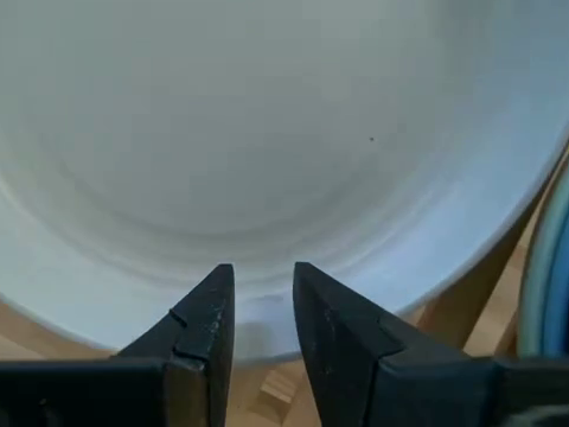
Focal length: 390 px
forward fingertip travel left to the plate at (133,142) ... 0.03 m
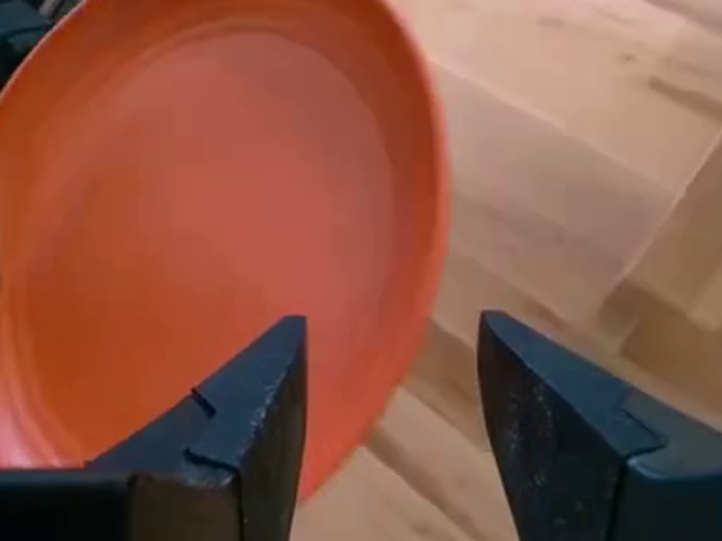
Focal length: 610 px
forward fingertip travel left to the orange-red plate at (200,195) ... 0.10 m
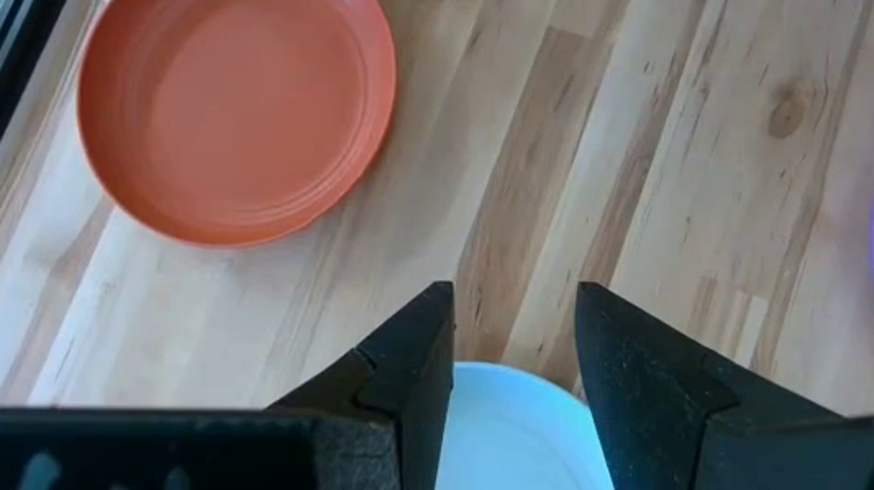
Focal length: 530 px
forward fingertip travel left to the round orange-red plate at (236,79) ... 0.25 m
